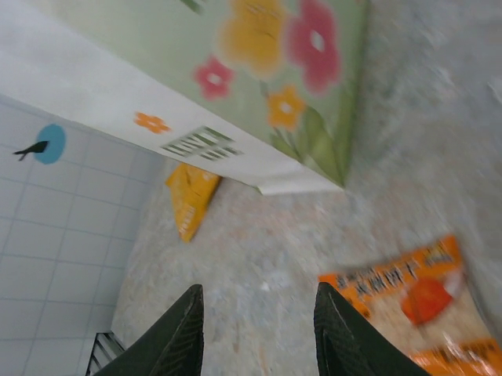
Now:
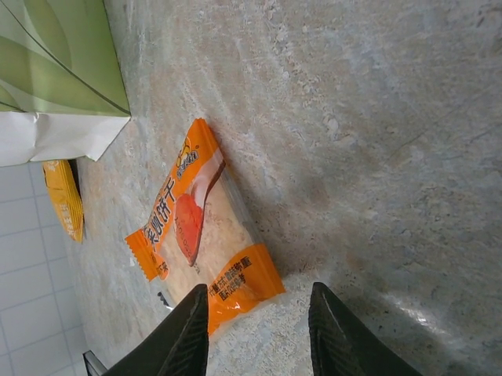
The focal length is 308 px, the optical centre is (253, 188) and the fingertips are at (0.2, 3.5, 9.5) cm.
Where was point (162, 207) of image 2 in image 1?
[394, 275]
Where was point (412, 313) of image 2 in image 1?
out of view
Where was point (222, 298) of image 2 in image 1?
[446, 360]
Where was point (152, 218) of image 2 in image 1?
[371, 277]
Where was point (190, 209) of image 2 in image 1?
[434, 291]
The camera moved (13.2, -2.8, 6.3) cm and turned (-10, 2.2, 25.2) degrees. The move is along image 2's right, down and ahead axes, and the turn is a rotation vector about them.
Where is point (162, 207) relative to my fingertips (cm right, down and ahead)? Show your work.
Match in image 1: (394, 275)
Lens distortion: small
Without the rotation = (394, 275) rotated by (10, -2.2, -25.2) degrees = (389, 157)
Shift in x = 389 - 162 = 227 px
Pixels from centre = 389 - 253 = 136 px
Depth = (focal length * move right - pixels from centre * move ahead) / shift = (308 * 13.2 - 136 * 6.3) / 227 = (4065.6 - 856.8) / 227 = 3208.8 / 227 = 14.1 cm
Right of the camera = (x - centre x) * depth / focal length = (162 - 253) * 14.1 / 308 = -4.2 cm
Down from the camera = (y - centre y) * depth / focal length = (207 - 188) * 14.1 / 308 = 0.9 cm
From the fingertips = (right, down, depth) - fingertips = (-4.2, 0.9, 14.1) - (0.2, 3.5, 9.5) = (-4.4, -2.6, 4.6) cm
Between the fingers? no
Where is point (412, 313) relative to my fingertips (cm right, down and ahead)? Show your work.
Match in image 1: out of view, so can't triangulate
Depth by eye ≈ 7.8 cm
Right of the camera = (x - centre x) * depth / focal length = (412 - 253) * 7.8 / 308 = 4.0 cm
Down from the camera = (y - centre y) * depth / focal length = (313 - 188) * 7.8 / 308 = 3.2 cm
From the fingertips = (right, down, depth) - fingertips = (4.0, 3.2, 7.8) - (0.2, 3.5, 9.5) = (3.8, -0.3, -1.7) cm
Between the fingers? maybe
